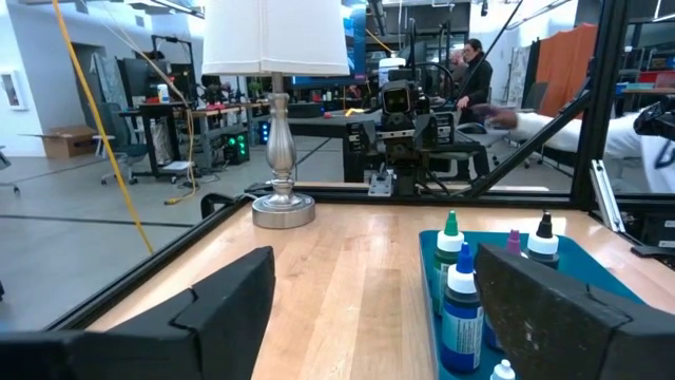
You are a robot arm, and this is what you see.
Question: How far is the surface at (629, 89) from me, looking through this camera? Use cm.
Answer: approx. 389 cm

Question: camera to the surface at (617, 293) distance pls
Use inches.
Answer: approx. 12 in

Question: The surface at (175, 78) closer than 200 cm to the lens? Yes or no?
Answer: no

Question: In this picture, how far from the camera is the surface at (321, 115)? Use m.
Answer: approx. 1.29 m

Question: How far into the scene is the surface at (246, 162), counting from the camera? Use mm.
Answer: approx. 4624 mm

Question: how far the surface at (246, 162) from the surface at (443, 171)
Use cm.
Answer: approx. 397 cm

